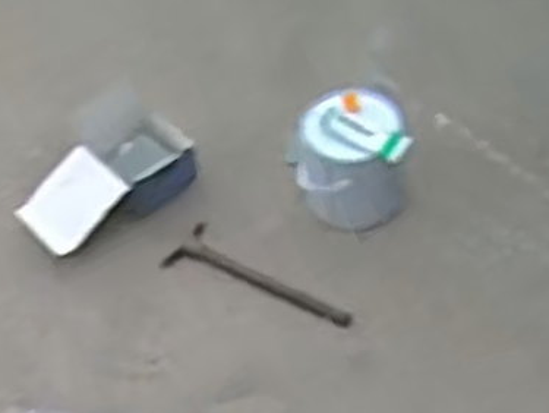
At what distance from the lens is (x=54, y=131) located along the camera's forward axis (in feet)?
6.287

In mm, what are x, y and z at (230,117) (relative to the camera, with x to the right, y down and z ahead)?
(-78, -158, 2020)

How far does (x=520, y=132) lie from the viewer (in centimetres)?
186.0

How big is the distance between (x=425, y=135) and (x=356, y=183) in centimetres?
20.5

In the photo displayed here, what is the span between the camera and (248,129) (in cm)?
201.1

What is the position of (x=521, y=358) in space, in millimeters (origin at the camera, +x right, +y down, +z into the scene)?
(381, 234, 1733)

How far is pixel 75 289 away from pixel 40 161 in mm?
246

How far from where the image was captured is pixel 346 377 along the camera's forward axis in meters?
1.625

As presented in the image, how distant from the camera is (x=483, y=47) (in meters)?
2.157

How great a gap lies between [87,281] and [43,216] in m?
0.128

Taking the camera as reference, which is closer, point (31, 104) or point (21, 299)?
point (21, 299)

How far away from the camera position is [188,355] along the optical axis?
1688 millimetres

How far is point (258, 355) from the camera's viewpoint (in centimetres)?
165.3

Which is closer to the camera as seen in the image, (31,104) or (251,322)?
(251,322)

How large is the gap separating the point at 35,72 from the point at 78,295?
1.606 ft

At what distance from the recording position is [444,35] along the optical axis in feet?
7.232

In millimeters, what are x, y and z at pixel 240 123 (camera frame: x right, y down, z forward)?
(-59, -147, 2017)

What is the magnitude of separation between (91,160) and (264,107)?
33.7cm

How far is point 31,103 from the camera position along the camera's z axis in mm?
1980

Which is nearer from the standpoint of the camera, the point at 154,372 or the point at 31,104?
the point at 154,372

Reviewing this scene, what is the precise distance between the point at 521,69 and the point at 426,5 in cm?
24.8
